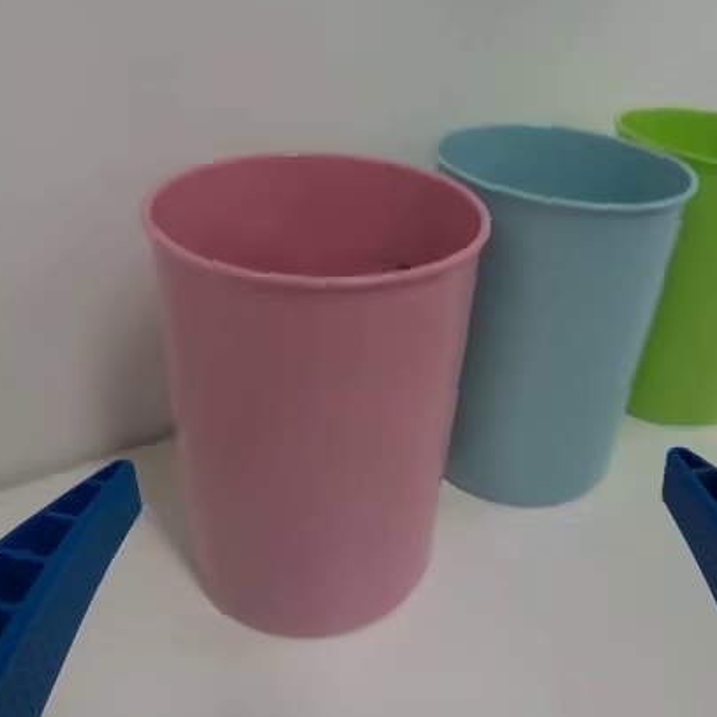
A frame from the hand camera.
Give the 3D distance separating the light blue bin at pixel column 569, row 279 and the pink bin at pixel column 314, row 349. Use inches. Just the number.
6.6
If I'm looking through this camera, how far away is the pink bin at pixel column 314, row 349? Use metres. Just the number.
0.283
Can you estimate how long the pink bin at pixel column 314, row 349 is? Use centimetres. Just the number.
26.3
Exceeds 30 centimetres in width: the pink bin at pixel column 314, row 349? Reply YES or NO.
NO.
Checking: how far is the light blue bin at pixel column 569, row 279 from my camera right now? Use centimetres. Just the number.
38.7
